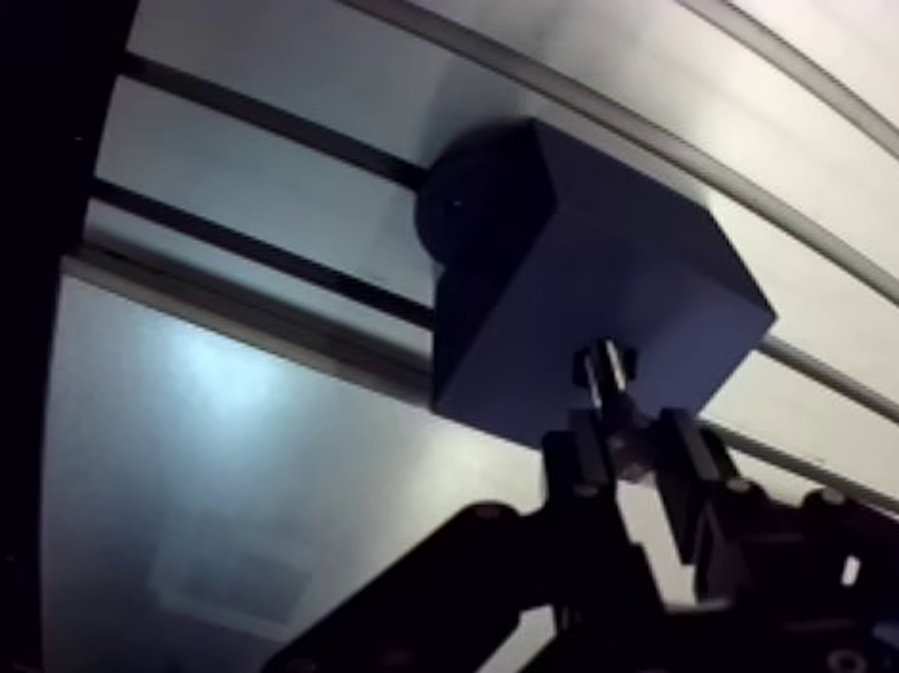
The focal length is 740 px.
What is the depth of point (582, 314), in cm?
19.6
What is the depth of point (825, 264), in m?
0.270
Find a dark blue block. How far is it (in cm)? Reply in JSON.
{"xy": [586, 259], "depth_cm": 18.6}
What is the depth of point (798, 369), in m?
0.304
